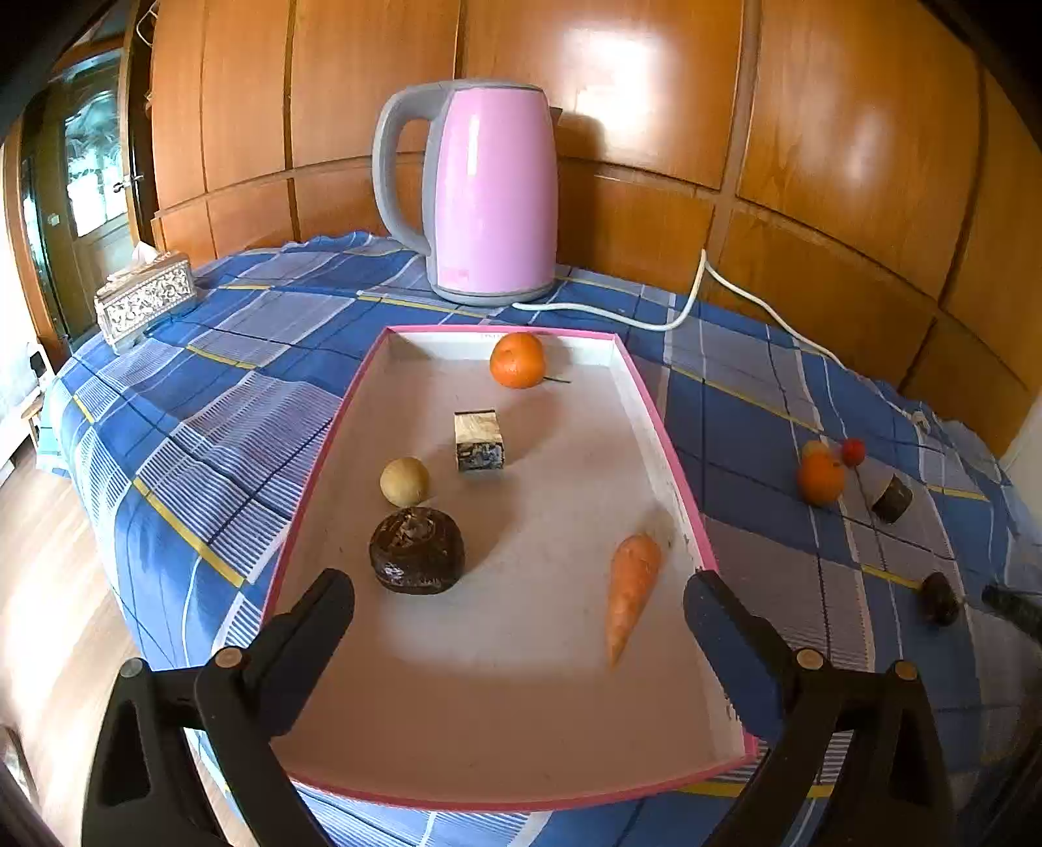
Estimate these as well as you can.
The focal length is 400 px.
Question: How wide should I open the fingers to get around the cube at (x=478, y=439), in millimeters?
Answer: 24 millimeters

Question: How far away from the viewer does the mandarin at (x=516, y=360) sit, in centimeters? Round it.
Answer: 26 centimeters

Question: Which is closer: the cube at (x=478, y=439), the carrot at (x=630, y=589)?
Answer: the carrot

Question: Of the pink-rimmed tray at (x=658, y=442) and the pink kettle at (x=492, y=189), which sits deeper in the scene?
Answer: the pink kettle

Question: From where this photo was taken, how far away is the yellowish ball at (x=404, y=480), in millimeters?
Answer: 190 millimeters

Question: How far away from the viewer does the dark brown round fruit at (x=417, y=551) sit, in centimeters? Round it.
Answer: 16 centimeters

